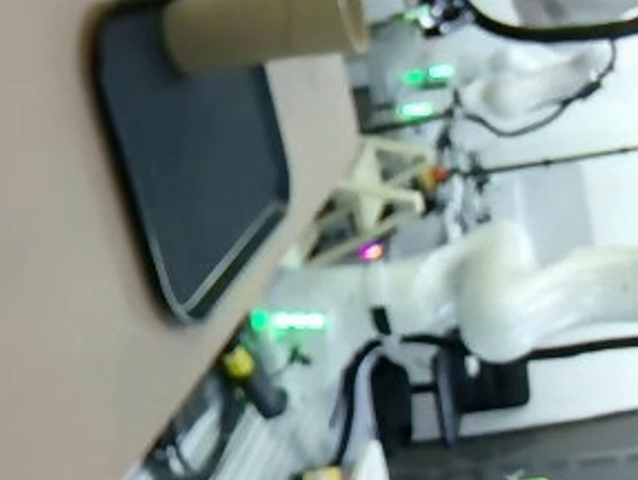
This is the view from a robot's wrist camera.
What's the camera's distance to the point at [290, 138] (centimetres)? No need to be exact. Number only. 95
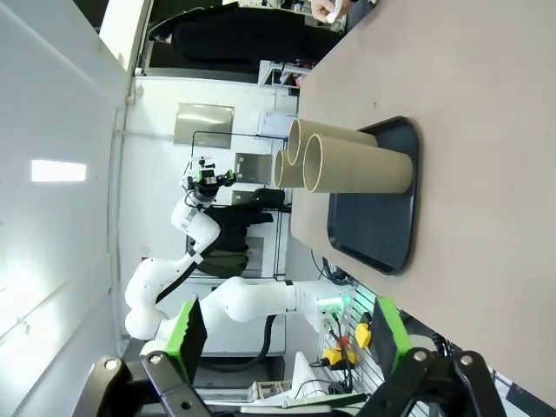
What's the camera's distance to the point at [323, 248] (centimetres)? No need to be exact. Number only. 83
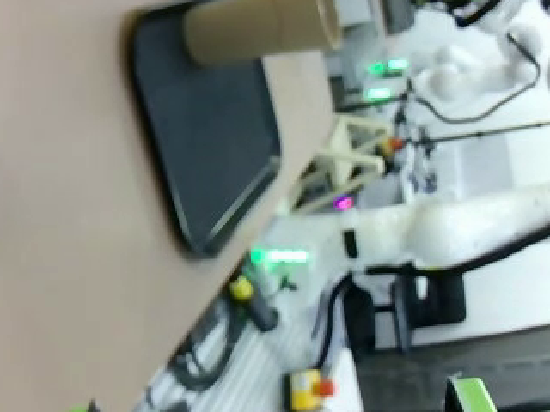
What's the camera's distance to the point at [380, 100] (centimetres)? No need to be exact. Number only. 263
